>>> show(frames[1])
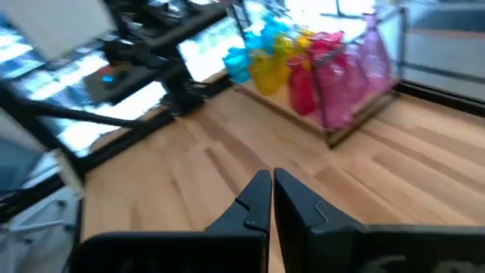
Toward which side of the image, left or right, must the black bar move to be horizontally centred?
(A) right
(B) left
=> (A)
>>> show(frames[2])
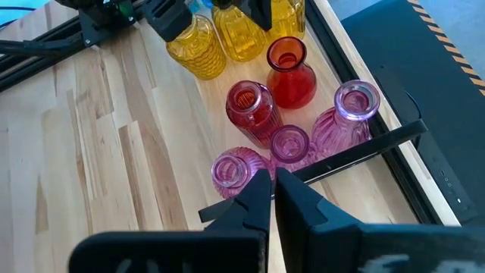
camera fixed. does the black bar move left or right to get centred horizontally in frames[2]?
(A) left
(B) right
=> (A)
